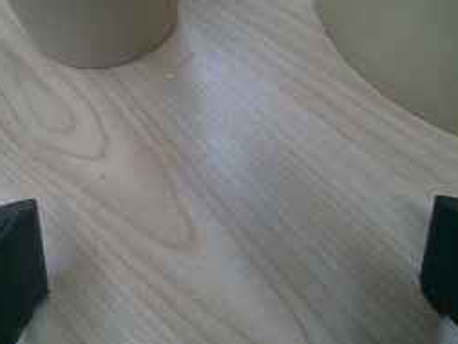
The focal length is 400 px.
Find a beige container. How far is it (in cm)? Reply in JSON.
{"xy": [96, 11], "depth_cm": 10.8}
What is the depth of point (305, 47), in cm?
13.2
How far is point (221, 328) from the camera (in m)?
0.091
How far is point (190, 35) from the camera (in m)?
0.135
